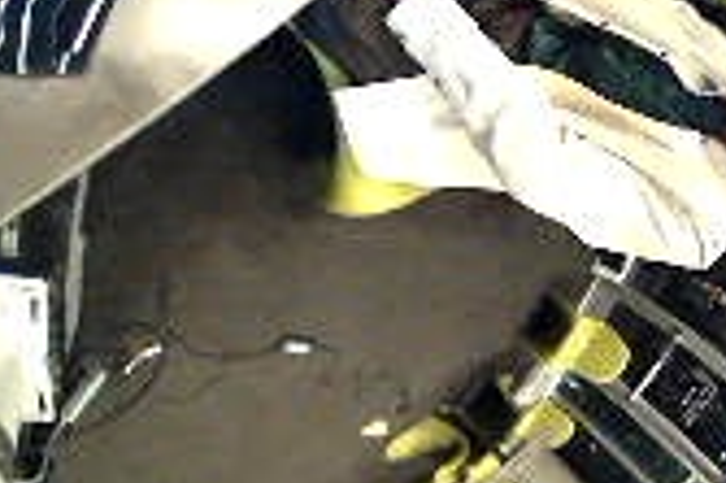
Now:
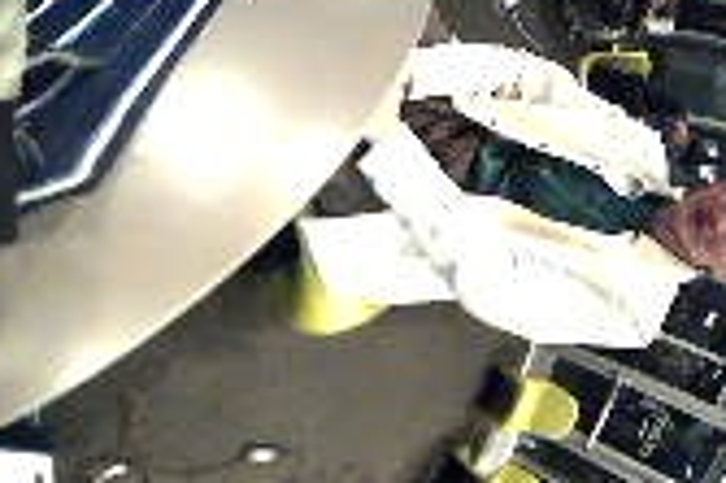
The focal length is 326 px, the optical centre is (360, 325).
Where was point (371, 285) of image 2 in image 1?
[406, 168]
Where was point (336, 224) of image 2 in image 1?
[369, 91]
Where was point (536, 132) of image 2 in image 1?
[598, 10]
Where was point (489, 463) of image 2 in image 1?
[527, 394]
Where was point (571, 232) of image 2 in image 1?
[633, 119]
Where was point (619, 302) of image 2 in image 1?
[682, 208]
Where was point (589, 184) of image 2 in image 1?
[656, 75]
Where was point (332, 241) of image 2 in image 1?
[364, 107]
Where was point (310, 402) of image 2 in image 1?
[350, 300]
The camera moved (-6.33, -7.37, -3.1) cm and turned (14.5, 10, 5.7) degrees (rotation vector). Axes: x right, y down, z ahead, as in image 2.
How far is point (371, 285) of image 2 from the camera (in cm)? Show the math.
Match in image 1: (406, 168)
Lens distortion: too large to triangulate
Depth by eye ~ 63.4 cm
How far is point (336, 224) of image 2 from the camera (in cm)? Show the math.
Match in image 1: (369, 91)
Lens distortion: too large to triangulate
Depth by eye ~ 56.7 cm
